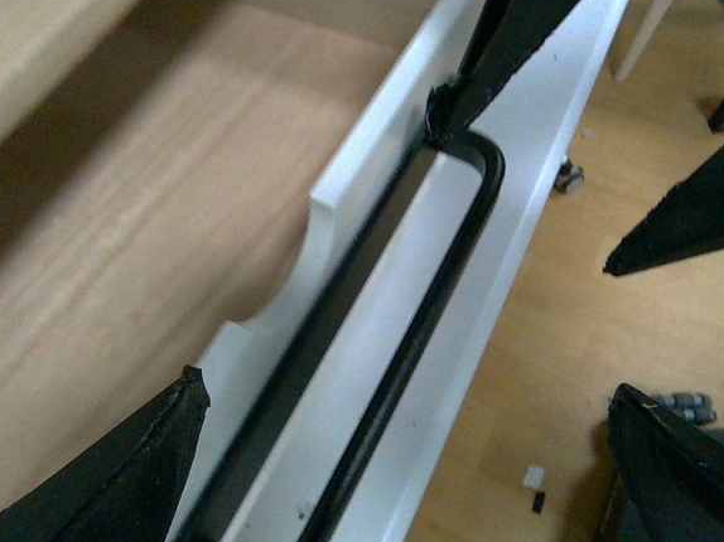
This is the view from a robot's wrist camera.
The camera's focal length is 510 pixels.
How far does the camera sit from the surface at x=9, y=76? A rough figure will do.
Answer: Roughly 0.15 m.
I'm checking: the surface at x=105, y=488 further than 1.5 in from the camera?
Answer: yes
